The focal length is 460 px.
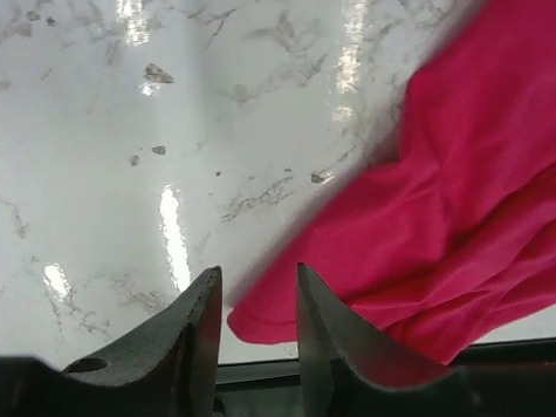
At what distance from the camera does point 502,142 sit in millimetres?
198

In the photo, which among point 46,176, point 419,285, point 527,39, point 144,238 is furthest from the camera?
point 419,285

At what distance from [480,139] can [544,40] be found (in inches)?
1.76

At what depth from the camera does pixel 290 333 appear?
26.6 centimetres

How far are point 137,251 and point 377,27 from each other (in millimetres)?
151

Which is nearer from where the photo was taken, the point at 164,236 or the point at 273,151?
the point at 273,151

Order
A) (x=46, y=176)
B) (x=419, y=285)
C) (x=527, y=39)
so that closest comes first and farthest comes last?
1. (x=527, y=39)
2. (x=46, y=176)
3. (x=419, y=285)

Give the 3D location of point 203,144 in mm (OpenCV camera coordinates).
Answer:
(-31, -26, 191)

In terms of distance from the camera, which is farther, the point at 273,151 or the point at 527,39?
the point at 273,151

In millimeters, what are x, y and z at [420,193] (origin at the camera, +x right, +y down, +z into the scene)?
(64, -6, 209)

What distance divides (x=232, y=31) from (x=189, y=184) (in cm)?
7.2

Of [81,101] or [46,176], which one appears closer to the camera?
[81,101]

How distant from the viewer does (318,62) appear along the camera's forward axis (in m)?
0.17

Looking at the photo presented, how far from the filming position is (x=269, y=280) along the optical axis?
242 millimetres

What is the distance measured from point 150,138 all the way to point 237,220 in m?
0.06

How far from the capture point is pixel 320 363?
0.08 m

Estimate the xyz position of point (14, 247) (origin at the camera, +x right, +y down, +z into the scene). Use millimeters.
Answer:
(-129, 19, 218)

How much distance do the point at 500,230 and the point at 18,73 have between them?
219 millimetres

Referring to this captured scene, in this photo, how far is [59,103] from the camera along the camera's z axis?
170 millimetres

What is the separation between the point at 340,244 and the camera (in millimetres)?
229

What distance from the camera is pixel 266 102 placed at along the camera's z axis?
181mm

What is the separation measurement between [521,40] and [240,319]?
0.19m

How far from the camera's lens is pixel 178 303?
0.352 feet
